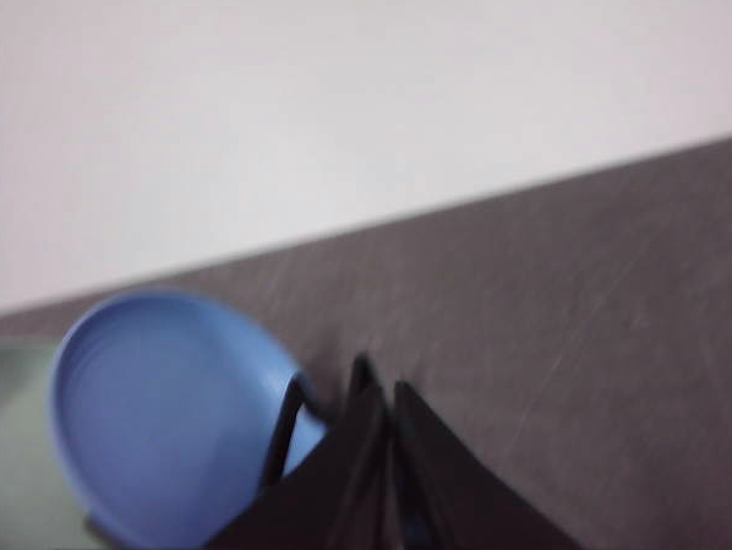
what is distance of the blue plate located at <169, 410> to the camera
Report lengths in centimetres.
Answer: Around 37.1 centimeters
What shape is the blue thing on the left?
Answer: Rounded, like an oval dish
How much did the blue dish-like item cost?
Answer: I can't tell its price from the photo.
Between the spot at pixel <130, 180> and the spot at pixel <653, 286>, which is at greater depth?
Answer: The spot at pixel <130, 180>
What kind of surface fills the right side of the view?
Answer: It's a dark, greyish-brown flat surface with a faint light line across it.
